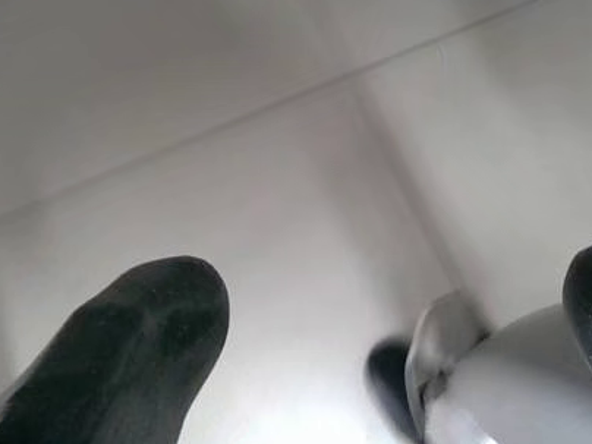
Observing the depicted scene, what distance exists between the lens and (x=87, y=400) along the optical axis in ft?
0.207

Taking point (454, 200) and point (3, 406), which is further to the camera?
point (454, 200)

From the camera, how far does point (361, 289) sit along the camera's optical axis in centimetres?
64.5

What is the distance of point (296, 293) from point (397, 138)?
212mm

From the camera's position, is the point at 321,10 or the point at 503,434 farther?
the point at 321,10

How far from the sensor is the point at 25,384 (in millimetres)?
65

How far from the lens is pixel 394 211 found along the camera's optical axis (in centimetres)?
66.0

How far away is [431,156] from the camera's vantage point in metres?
0.674

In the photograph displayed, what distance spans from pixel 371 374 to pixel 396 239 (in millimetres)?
148

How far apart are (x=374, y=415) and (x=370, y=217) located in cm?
21.2

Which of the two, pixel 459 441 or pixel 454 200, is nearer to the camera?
pixel 459 441

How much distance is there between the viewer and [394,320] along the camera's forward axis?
639 mm

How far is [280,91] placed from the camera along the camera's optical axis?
0.697m

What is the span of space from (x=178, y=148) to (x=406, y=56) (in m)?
0.299

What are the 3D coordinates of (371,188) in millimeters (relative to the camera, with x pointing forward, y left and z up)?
(667, -86, 39)

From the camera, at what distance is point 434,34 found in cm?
72.4

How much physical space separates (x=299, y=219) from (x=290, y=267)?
5.5cm

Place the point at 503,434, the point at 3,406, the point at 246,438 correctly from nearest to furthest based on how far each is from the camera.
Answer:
the point at 3,406, the point at 503,434, the point at 246,438

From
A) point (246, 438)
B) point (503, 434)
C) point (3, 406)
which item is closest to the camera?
point (3, 406)

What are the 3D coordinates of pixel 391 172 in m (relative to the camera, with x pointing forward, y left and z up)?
(0.670, -0.110, 0.057)

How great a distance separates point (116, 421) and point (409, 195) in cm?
61.7

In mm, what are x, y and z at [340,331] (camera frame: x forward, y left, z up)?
(642, -49, -118)

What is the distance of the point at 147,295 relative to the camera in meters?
0.082
